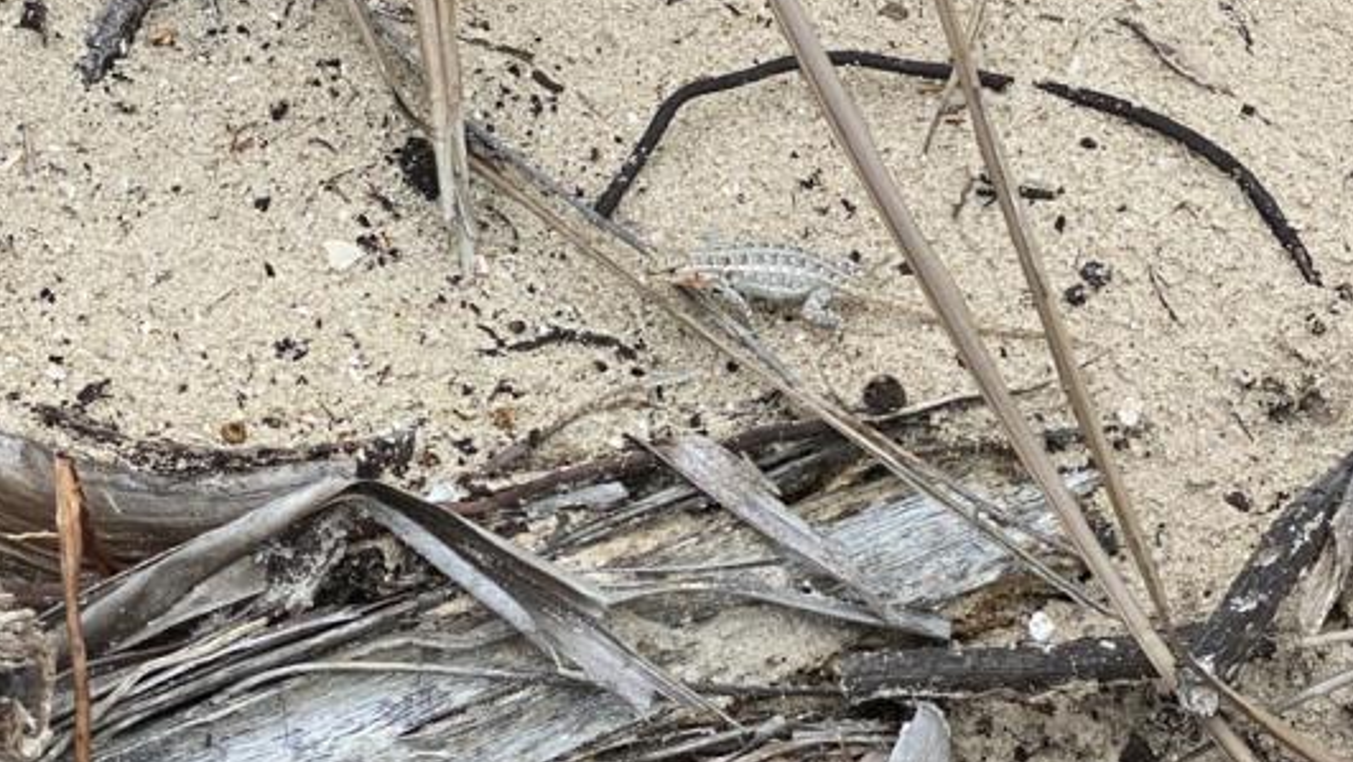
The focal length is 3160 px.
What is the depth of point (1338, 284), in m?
1.193
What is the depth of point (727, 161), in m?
1.222
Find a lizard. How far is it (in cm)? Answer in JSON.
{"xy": [791, 284], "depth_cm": 117.8}
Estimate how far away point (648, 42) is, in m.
1.244
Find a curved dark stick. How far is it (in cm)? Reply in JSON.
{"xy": [989, 82], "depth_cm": 123.8}
